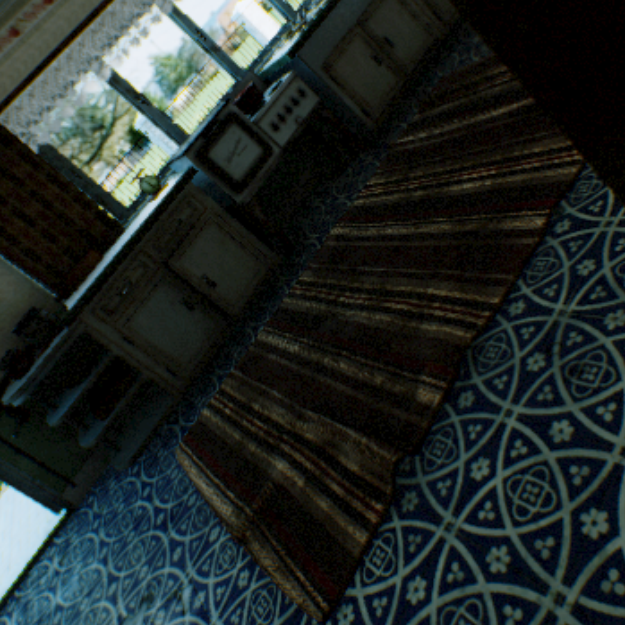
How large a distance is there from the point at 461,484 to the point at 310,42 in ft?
12.7

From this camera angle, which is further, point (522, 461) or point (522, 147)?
point (522, 147)

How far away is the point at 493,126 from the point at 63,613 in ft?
13.4

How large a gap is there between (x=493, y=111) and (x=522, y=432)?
7.50 ft

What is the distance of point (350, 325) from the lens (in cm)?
325

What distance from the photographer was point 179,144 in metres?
5.06

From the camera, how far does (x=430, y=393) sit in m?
2.50

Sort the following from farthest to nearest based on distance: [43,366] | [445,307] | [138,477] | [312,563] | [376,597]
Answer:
[138,477], [43,366], [445,307], [312,563], [376,597]

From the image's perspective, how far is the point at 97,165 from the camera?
68.6 meters

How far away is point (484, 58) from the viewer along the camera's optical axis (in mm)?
4283

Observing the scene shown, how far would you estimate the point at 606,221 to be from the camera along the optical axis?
93.4 inches

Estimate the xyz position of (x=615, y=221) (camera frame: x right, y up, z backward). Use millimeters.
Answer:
(1210, 385, -2334)

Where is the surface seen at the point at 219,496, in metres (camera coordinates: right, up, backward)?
(-0.51, -0.96, -3.28)

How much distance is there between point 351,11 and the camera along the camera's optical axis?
4796 mm

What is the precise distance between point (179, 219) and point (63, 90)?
1613mm

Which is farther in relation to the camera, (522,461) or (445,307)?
(445,307)

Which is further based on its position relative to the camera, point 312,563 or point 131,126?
point 131,126

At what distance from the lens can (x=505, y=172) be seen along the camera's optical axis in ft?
10.1

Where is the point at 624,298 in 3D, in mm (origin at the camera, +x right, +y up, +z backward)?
(1094, 71, -2096)

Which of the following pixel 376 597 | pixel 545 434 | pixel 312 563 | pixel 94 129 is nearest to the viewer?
pixel 545 434

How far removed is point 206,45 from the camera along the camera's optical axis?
5.03 meters

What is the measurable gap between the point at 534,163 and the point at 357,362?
1.38 meters

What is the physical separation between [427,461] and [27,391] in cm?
288
